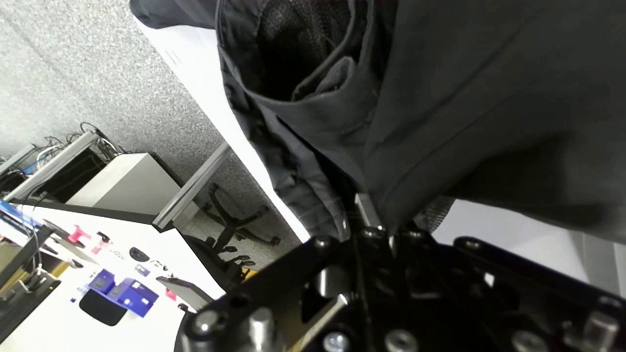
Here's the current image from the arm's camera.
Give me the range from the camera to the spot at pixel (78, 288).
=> 2.26 meters
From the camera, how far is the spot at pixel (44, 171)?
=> 2.20 meters
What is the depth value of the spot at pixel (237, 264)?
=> 2.08 meters
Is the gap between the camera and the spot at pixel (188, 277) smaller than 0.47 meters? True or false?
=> False
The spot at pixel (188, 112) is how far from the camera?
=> 1.73 meters
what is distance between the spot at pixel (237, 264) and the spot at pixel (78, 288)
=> 1.15 meters
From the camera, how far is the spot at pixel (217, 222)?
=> 2.40 meters
